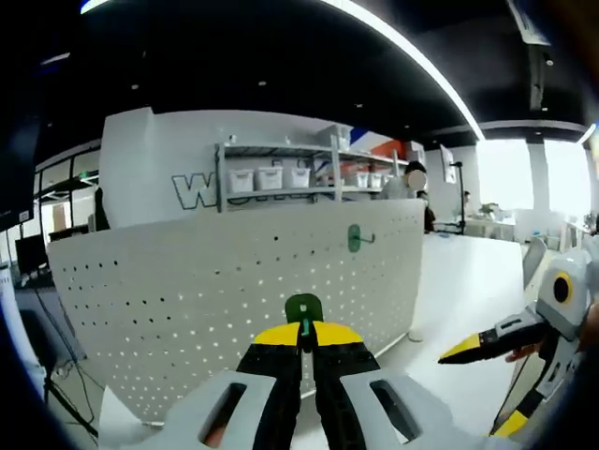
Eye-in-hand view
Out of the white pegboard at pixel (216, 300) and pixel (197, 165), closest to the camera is the white pegboard at pixel (216, 300).
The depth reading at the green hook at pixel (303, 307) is 0.12 metres.
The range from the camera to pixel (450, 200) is 3.89 metres.
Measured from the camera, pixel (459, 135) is 3.38 metres away.
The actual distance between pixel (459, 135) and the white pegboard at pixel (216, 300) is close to 5.64 metres.
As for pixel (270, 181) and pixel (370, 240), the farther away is pixel (270, 181).
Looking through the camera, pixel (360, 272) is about 0.32 metres away.
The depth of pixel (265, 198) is 2.82 metres.
